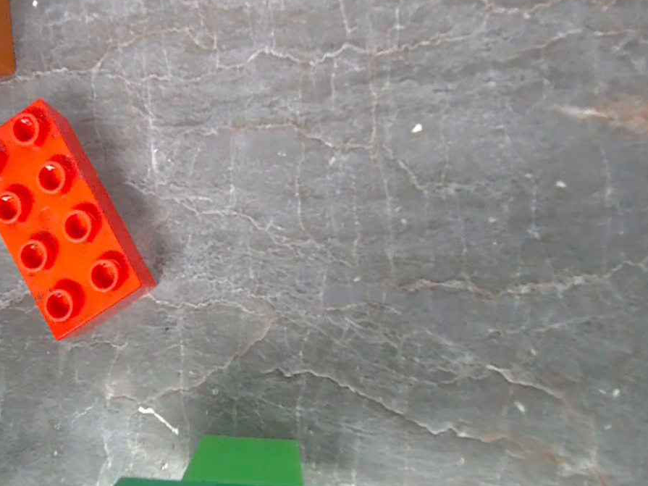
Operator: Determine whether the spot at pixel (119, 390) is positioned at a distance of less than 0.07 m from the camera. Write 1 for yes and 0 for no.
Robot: 0
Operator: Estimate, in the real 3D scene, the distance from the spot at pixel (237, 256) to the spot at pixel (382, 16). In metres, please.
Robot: 0.087 m
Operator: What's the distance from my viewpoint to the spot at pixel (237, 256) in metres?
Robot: 0.161 m
